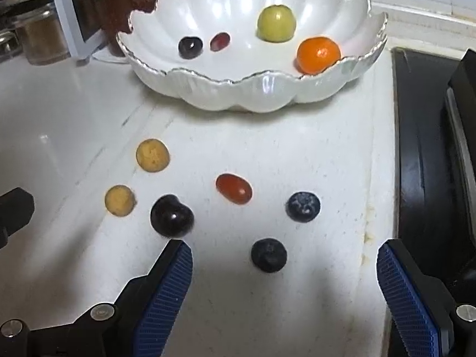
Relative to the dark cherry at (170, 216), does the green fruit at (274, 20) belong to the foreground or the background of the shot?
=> the background
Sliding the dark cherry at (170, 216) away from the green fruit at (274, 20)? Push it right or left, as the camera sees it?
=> left
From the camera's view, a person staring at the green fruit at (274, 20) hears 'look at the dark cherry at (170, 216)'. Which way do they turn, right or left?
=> left
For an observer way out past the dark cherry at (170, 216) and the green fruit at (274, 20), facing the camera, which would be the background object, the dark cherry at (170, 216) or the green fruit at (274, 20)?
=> the dark cherry
